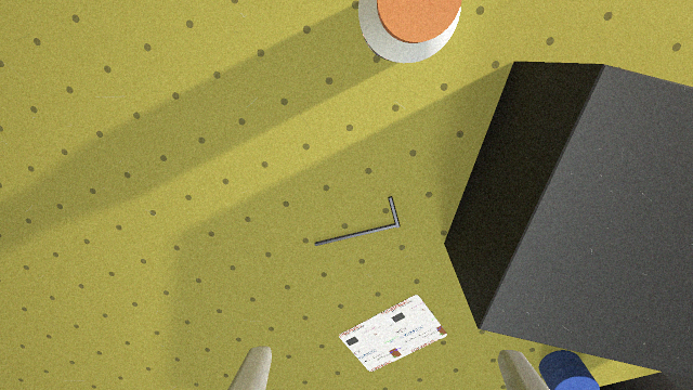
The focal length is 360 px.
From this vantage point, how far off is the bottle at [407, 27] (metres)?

0.130 metres

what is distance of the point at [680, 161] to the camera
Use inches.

6.3 inches

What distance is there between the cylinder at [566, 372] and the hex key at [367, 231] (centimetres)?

21.0 centimetres

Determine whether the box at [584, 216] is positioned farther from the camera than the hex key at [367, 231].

No

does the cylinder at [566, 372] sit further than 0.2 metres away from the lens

Yes

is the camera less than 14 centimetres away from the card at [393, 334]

No

